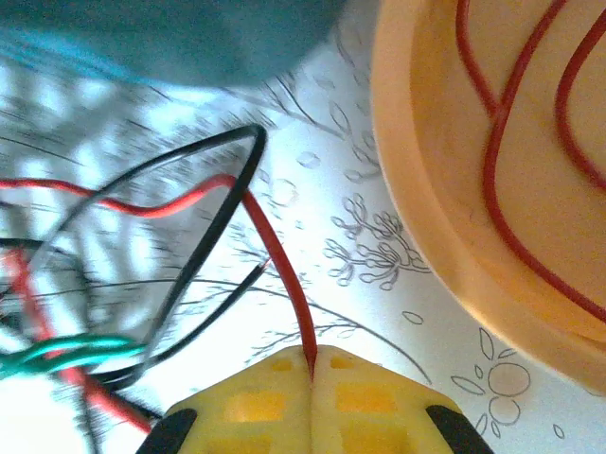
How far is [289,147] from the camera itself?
0.124m

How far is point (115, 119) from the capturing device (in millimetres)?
130

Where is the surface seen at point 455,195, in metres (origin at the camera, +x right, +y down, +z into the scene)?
(0.047, -0.010, 0.115)

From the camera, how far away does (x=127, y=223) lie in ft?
0.425

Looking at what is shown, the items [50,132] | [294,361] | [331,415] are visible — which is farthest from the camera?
[50,132]

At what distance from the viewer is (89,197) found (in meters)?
0.131

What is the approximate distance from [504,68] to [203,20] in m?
0.099

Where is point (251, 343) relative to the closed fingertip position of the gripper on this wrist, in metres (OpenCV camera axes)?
(-0.020, 0.004, 0.032)

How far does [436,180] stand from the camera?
116 millimetres

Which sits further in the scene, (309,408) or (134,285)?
(134,285)

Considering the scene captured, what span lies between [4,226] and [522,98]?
18.4 centimetres

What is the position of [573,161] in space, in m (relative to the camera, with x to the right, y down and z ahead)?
(0.082, -0.020, 0.112)

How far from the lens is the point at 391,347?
0.120 m

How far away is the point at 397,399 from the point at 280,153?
0.084m

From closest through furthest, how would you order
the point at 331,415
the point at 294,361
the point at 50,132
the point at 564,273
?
1. the point at 331,415
2. the point at 294,361
3. the point at 564,273
4. the point at 50,132

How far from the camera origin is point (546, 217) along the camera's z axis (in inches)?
4.46

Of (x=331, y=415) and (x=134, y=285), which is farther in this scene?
(x=134, y=285)

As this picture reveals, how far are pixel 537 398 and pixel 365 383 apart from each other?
0.079 metres

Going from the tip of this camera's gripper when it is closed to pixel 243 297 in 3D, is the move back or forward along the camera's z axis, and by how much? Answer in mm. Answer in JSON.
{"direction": "forward", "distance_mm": 32}

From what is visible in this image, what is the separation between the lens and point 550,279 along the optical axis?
0.365ft

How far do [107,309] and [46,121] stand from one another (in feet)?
0.236

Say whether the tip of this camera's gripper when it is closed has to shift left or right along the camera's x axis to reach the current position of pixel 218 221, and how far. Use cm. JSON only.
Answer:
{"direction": "left", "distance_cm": 3.1}

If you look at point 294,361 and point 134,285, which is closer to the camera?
point 294,361

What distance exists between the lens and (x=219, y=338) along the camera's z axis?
126mm

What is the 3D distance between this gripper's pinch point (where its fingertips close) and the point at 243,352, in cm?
4.0

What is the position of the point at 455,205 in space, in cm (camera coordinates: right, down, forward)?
(4.7, -0.7, 11.5)

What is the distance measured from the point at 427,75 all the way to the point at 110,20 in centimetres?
11.0
